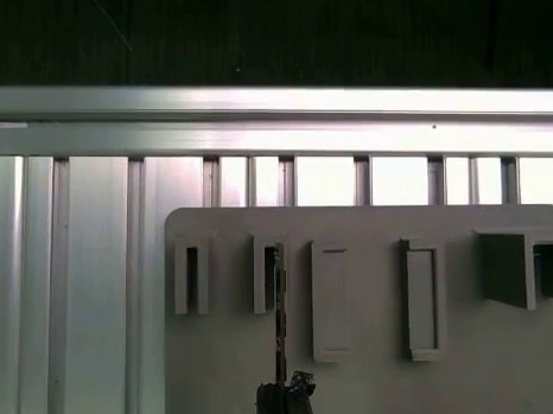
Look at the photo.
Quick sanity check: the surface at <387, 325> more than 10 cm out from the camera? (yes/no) Yes.
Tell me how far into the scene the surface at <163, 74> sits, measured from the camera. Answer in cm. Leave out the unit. 105.7
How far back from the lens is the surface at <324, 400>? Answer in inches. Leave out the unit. 9.3
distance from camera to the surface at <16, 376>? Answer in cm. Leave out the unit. 23.2
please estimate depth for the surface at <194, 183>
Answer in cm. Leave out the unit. 24.2
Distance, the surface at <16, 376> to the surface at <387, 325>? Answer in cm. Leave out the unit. 19.1
